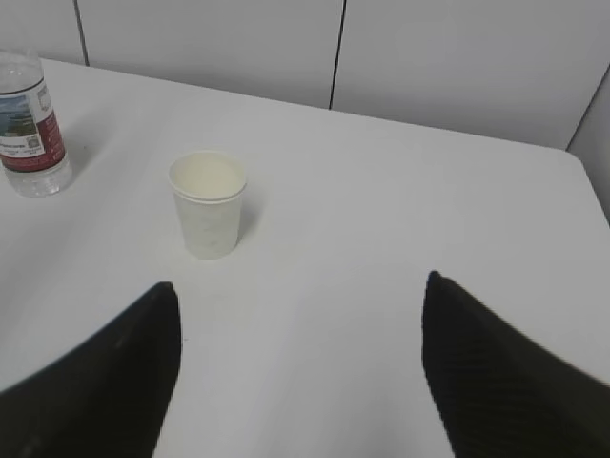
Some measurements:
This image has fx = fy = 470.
**How far is the cup at pixel (x=208, y=204) from the end of the gripper fingers, in cm?**
30.6

